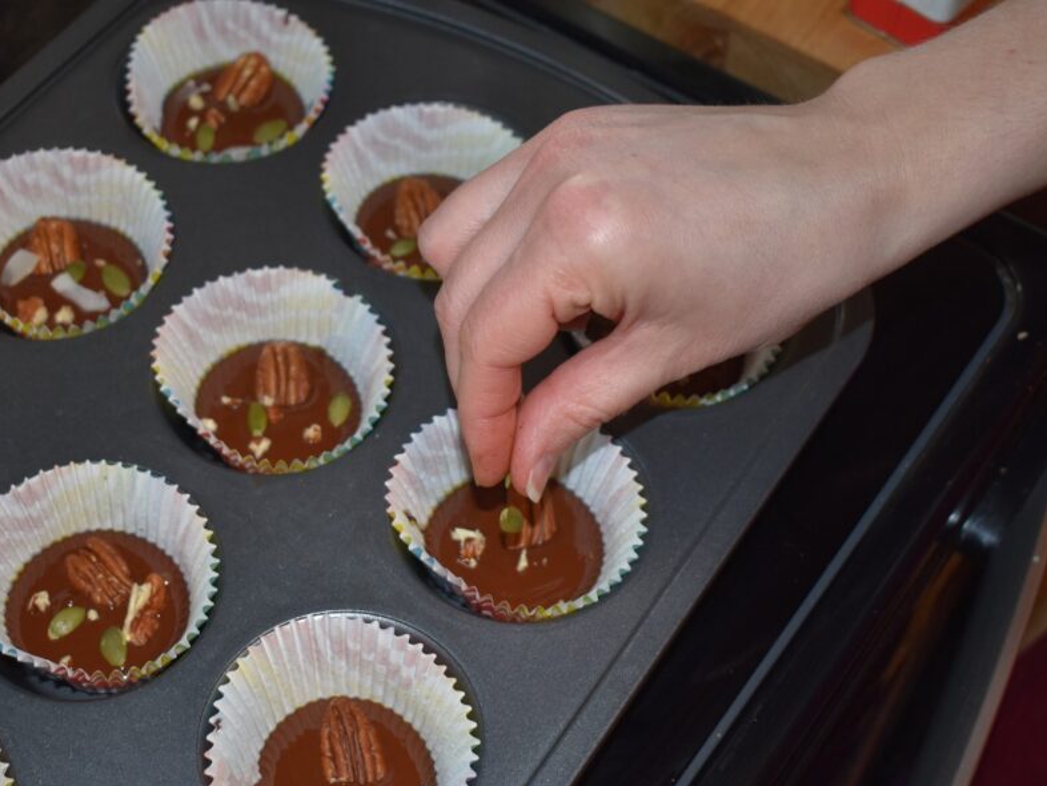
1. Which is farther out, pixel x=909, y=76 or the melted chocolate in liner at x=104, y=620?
the melted chocolate in liner at x=104, y=620
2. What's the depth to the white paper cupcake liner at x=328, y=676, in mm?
542 millimetres
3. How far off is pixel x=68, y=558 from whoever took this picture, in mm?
565 millimetres
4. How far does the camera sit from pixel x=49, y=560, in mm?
566 millimetres
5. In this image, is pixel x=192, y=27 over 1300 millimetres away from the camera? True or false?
false
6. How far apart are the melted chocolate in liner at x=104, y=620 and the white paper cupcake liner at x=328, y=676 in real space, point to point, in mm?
66 millimetres
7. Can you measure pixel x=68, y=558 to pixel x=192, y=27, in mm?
185 millimetres
